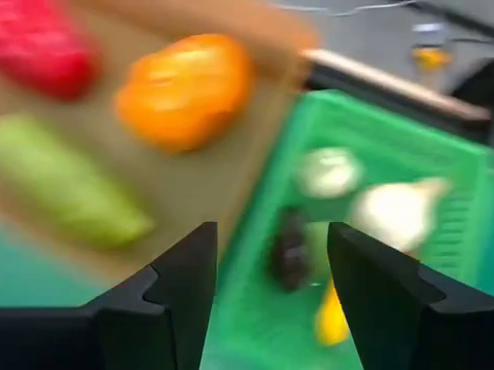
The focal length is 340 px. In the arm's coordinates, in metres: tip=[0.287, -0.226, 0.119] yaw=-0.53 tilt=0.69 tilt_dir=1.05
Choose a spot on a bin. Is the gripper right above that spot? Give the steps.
Bin: pixel (457, 236)
Spot straight below the gripper: (267, 269)
Offset right in the picture ~ 0.106 m
Offset up in the picture ~ 0.015 m
Picture right, in the arm's axes = (cos(yaw), sin(yaw)) = (cos(-0.53), sin(-0.53)) = (0.863, -0.506)
Picture up, in the arm's axes = (-sin(yaw), cos(yaw)) = (0.506, 0.863)
Move = offset right * picture right + offset up * picture up = 0.106 * (0.863, -0.506) + 0.015 * (0.506, 0.863) = (0.099, -0.041) m
Goal = tip + move = (0.287, -0.226) + (0.099, -0.041) = (0.386, -0.267) m
Distance to move = sqrt(0.099**2 + (-0.041)**2) = 0.107 m
Lined up (within 0.02 m)? 0.107 >= 0.02, so no
